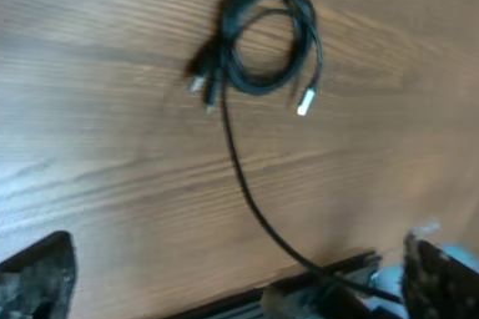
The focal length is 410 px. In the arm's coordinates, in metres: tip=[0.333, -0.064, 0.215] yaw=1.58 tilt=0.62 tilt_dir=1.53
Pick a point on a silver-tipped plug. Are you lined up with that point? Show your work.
Silver-tipped plug: at (308, 97)
Where the gripper would land if lowered vertically: (39, 29)
Offset right in the picture ≈ 0.246 m
Offset up in the picture ≈ -0.116 m
Picture right, in the arm's axes = (cos(yaw), sin(yaw)) = (cos(1.58), sin(1.58)) = (-0.009, 1.000)
Picture up, in the arm's axes = (-sin(yaw), cos(yaw)) = (-1.000, -0.009)
Move = offset right * picture right + offset up * picture up = 0.246 * (-0.009, 1.000) + (-0.116) * (-1.000, -0.009) = (0.114, 0.247) m
New position = tip + move = (0.333, -0.064) + (0.114, 0.247) = (0.447, 0.183) m
Length of the move = sqrt(0.114^2 + 0.247^2) = 0.272 m
Lined up (within 0.02 m)? 0.272 >= 0.02, so no
